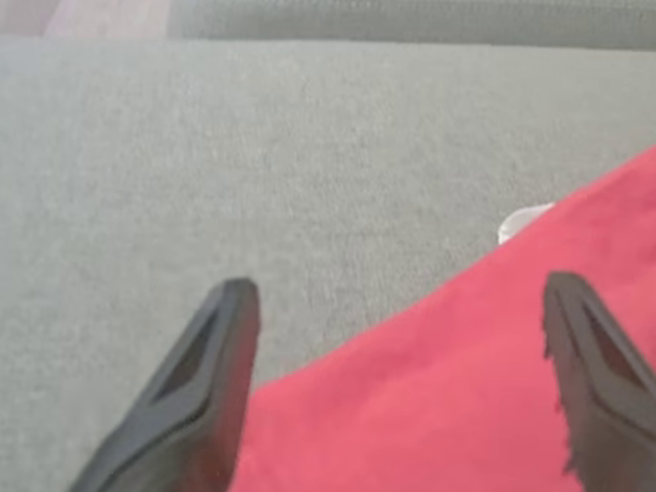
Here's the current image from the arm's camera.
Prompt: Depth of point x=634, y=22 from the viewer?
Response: 62.1 cm.

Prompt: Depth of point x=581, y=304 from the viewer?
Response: 9.4 cm.

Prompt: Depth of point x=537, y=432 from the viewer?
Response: 16.6 cm.

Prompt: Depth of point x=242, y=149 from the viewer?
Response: 31.6 cm.

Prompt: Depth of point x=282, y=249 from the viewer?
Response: 26.3 cm.

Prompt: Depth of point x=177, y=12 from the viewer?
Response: 65.3 cm.

